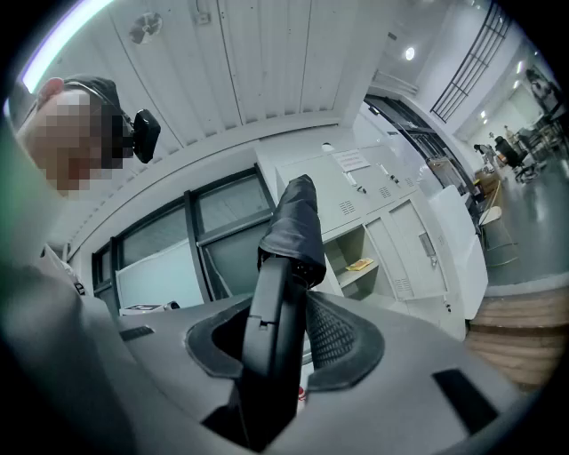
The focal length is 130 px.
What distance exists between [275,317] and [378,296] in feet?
2.88

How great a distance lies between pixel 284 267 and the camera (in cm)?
9.8

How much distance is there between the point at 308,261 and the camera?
4.31 inches

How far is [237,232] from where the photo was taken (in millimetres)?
1385

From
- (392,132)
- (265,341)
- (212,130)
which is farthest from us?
(392,132)

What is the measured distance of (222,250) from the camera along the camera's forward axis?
4.408 feet

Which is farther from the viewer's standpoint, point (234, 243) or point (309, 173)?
point (234, 243)

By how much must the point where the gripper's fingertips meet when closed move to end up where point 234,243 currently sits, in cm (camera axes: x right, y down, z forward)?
(-54.8, 14.2, 125.9)

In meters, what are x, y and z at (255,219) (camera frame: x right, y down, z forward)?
(-0.314, -0.057, 1.341)

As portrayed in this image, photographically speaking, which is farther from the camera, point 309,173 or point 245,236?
point 245,236

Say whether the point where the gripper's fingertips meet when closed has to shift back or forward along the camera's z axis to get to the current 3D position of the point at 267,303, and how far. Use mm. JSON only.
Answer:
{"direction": "back", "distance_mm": 26}

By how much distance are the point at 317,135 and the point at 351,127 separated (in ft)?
2.15

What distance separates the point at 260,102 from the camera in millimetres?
1163

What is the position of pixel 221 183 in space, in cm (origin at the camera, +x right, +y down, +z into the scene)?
(-83.5, -54.4, 159.3)

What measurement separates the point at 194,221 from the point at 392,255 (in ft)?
5.83

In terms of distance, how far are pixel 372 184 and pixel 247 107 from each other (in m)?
1.49

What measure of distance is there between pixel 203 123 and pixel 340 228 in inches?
67.03

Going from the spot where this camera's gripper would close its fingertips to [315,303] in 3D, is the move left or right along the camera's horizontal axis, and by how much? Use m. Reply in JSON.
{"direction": "right", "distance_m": 0.028}

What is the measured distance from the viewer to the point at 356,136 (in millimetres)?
1541

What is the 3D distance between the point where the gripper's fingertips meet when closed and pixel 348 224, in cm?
58.9

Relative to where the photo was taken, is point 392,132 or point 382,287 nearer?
point 382,287

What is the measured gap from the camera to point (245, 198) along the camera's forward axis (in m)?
1.61

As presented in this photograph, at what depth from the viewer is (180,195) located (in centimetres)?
146.1

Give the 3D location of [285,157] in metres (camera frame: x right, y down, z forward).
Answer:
(-0.008, -0.731, 1.354)

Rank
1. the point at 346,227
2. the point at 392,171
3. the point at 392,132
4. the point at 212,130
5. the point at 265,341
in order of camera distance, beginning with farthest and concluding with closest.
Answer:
the point at 392,132, the point at 212,130, the point at 392,171, the point at 346,227, the point at 265,341

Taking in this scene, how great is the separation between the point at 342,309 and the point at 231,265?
57.03 inches

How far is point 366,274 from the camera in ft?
2.42
